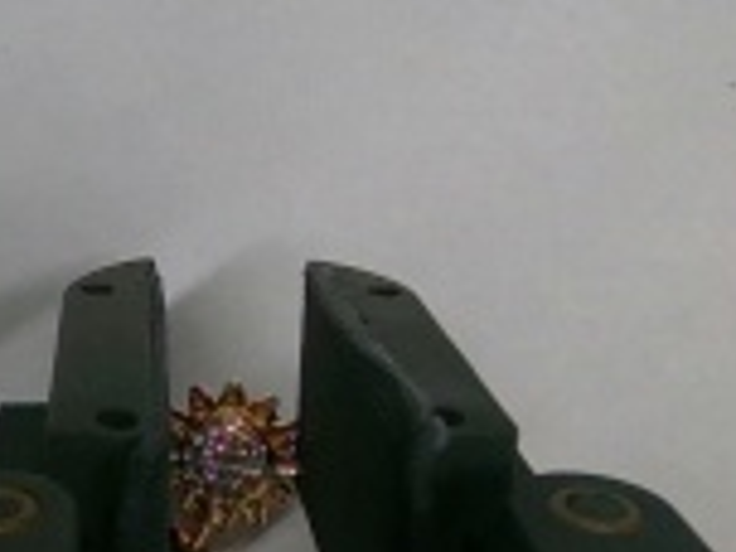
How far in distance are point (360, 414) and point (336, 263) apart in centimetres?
3.3

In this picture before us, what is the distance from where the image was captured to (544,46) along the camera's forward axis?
0.451 feet

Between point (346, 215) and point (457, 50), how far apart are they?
2.6cm

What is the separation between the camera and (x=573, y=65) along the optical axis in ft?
0.454

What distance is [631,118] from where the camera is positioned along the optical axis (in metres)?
0.140

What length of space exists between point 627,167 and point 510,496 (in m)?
0.068

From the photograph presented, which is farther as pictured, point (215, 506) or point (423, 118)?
point (423, 118)

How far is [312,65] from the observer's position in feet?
0.411

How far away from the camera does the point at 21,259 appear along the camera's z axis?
0.108 m

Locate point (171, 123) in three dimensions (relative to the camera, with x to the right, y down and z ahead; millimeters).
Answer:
(-22, -17, 117)

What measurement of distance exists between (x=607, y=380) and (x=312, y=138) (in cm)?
4.5

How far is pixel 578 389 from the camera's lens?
128 mm

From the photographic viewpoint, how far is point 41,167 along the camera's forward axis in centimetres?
11.1

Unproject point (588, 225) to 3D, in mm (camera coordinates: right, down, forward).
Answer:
(25, -6, 134)

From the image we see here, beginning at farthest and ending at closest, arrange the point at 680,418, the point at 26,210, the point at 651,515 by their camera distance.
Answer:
the point at 680,418 > the point at 26,210 > the point at 651,515

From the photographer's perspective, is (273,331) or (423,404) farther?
(273,331)

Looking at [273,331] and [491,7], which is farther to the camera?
[491,7]

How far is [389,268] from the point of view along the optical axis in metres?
0.123

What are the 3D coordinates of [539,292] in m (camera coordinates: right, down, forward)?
(0.019, 0.002, 0.129)

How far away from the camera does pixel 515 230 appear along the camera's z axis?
5.12 inches

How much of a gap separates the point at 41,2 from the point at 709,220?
85mm

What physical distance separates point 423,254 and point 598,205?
2.4 centimetres

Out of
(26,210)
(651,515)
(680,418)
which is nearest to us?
(651,515)
